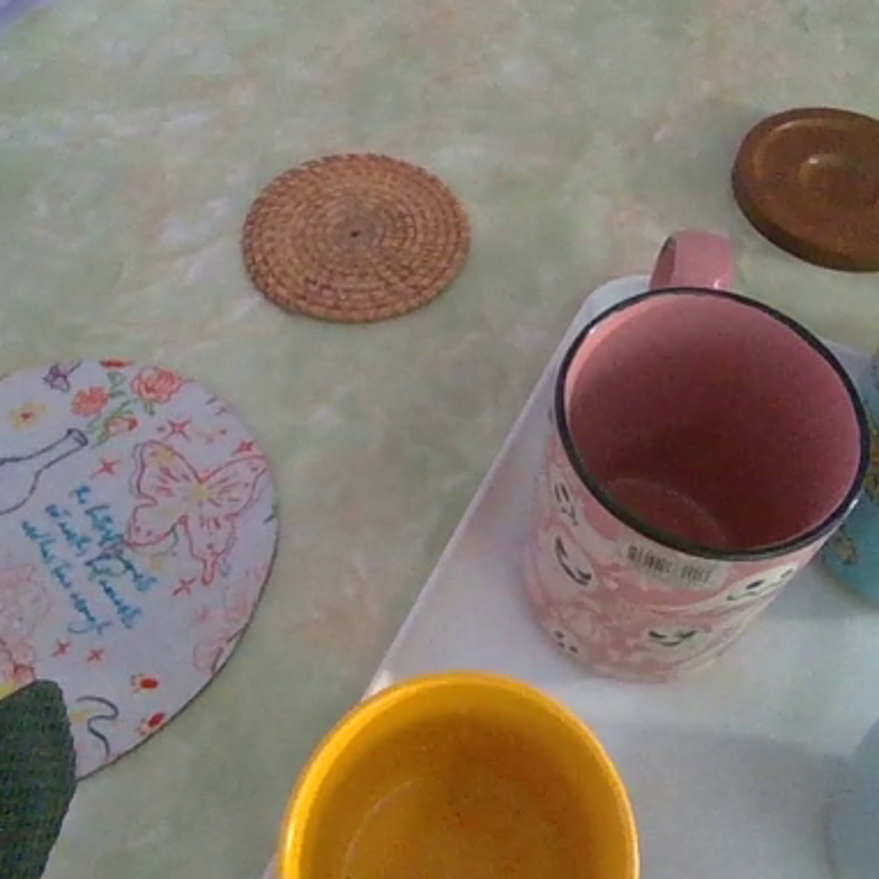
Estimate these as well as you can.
Input: With the camera as the reference point, is the woven coaster located at 350,238 farther or closer than the yellow cup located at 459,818?
1) closer
2) farther
Output: 2) farther
Input: In the photo, is the yellow cup further right or further left than the pink mug?
1) left
2) right
Output: 1) left
Input: I'm trying to figure out the layout here. Is the woven coaster located at 350,238 on the left or the right of the pink mug in the photo?
1) left
2) right
Output: 1) left
Input: i'm wondering: would 300 millimetres forward leave the fingertips short of the pink mug?
1) Yes
2) No
Output: 2) No
Input: Compared to the pink mug, is the yellow cup down or up on screen?
1) up
2) down
Output: 2) down
Input: Vertical direction only, in the image: which way is the woven coaster located at 350,238 from the yellow cup, up or down?
1) up
2) down
Output: 1) up
